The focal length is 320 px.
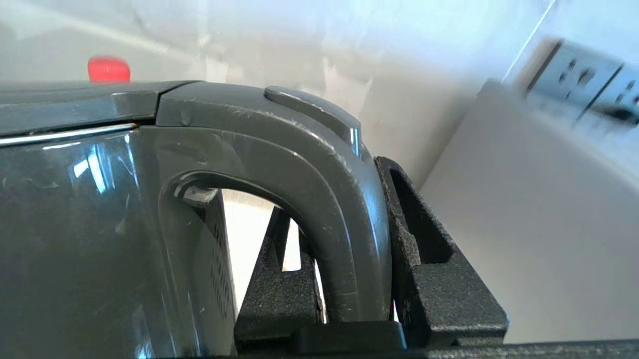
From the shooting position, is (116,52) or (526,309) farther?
(116,52)

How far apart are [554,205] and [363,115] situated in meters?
0.241

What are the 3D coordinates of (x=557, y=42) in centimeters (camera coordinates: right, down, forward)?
(27.3, -16.2, 36.5)

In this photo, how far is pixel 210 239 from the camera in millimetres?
112

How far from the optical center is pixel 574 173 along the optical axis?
230mm

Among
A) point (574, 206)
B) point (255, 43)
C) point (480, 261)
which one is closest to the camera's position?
point (574, 206)

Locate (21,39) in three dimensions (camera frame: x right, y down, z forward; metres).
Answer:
(-0.348, -0.165, 0.366)

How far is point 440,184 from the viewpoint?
42.3 cm

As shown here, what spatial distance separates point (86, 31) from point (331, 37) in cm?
28.0

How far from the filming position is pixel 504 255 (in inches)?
10.76

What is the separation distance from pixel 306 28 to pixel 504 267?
0.313 meters

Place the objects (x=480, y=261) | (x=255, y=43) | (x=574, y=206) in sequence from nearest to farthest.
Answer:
(x=574, y=206) → (x=480, y=261) → (x=255, y=43)

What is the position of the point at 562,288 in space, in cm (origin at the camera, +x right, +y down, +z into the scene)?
(16.3, 7.2, 21.4)

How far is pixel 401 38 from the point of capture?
1.194 ft

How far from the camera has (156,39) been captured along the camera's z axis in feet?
1.197

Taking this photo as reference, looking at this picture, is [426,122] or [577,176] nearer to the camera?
[577,176]

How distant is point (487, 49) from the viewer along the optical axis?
0.370 meters

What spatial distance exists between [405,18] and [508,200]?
222 millimetres

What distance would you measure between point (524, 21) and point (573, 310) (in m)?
0.309

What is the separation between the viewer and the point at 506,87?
0.385 meters

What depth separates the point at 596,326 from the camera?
0.188 m

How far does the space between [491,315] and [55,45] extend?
49.8 cm

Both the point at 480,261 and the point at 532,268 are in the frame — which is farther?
the point at 480,261
